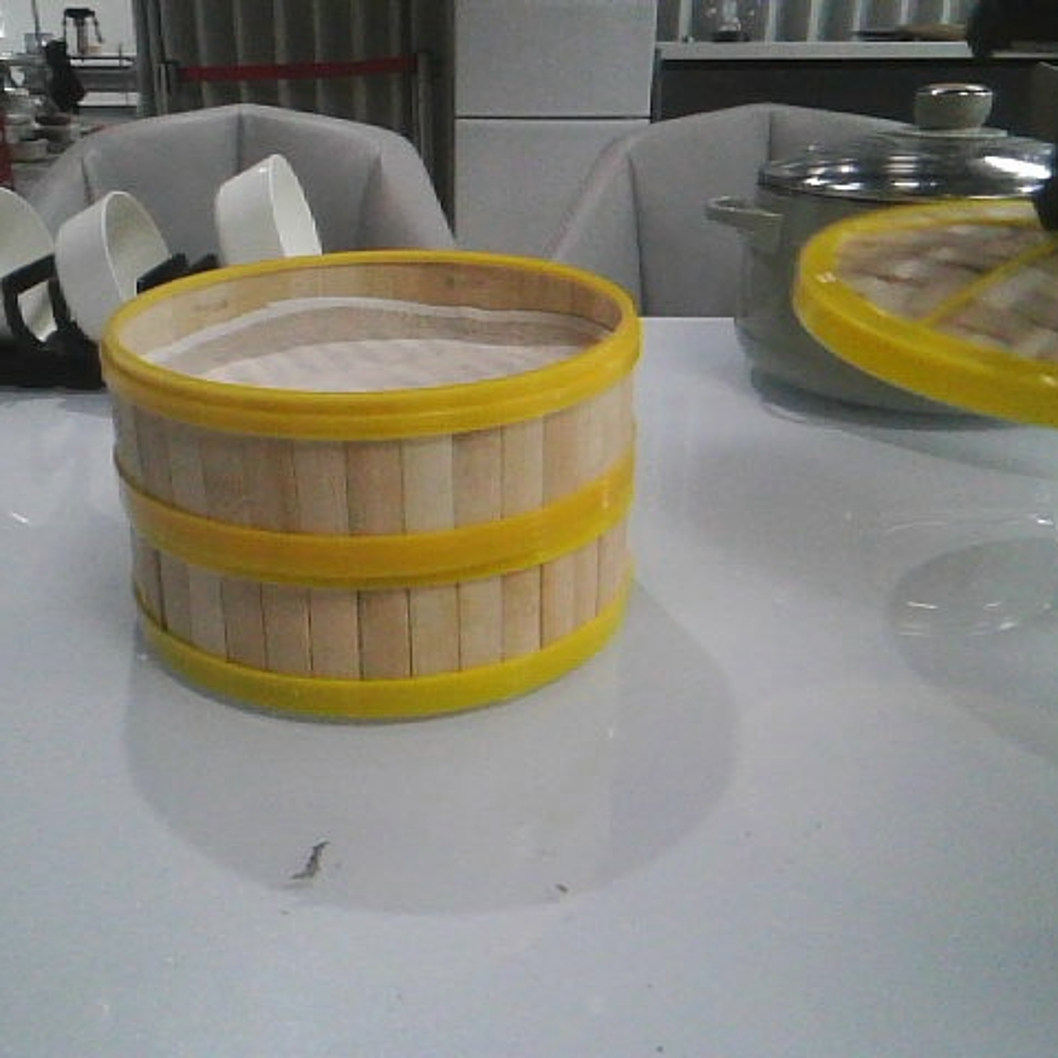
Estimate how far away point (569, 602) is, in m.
0.418
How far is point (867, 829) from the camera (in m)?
0.350
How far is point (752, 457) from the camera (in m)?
0.645
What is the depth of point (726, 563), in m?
0.523
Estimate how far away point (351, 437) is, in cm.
35.4
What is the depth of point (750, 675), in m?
0.434
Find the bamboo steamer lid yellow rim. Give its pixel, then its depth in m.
(968, 303), 0.423 m
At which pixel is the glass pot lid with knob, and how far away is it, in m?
(953, 148), 0.700 m
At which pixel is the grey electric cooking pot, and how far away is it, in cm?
(774, 333), 71.6 cm
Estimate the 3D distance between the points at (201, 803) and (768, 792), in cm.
19.2
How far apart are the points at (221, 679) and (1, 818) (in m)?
0.090
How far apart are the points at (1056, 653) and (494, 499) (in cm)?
25.4
